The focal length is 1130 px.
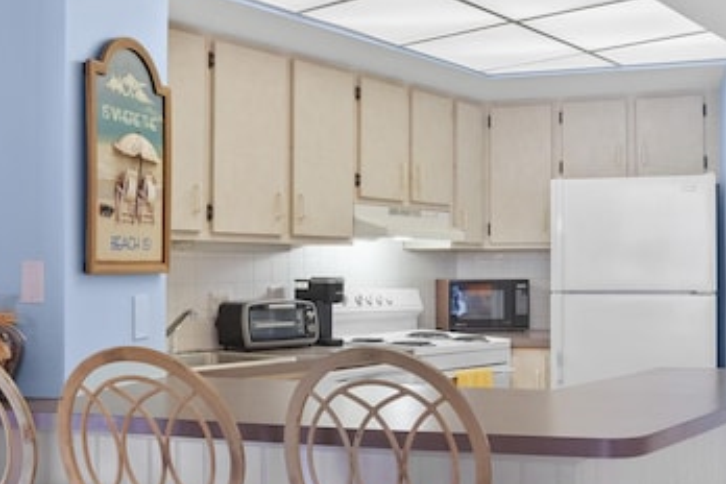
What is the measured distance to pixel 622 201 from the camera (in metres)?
5.25

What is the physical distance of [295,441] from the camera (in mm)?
2111

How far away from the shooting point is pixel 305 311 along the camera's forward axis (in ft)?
15.8

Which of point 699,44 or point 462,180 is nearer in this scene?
point 699,44

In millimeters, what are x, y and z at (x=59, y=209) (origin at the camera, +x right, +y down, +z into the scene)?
(-823, -87, 3078)

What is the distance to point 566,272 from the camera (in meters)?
5.33

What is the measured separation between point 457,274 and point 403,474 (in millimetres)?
4366

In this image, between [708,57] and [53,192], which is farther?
[708,57]

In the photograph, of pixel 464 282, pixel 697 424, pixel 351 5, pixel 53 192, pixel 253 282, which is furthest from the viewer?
pixel 464 282

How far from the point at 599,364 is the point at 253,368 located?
1.87 m

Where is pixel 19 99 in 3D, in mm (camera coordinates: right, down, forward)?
(-944, -393, 3126)

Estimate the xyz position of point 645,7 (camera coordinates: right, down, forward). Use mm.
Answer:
(1028, -853, 4124)

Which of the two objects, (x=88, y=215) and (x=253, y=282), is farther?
(x=253, y=282)

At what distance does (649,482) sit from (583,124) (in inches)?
130

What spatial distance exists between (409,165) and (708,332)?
5.10ft

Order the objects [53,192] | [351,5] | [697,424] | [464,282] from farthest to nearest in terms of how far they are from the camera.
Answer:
[464,282]
[351,5]
[53,192]
[697,424]

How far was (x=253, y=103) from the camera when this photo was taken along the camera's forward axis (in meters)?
4.44

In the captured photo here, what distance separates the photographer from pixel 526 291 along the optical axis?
6.03 meters

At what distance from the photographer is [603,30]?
4.55 m

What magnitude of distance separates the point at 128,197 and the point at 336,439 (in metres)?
1.20

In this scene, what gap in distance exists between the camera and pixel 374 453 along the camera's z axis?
2447mm

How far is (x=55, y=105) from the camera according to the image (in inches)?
122

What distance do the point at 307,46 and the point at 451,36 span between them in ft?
1.96
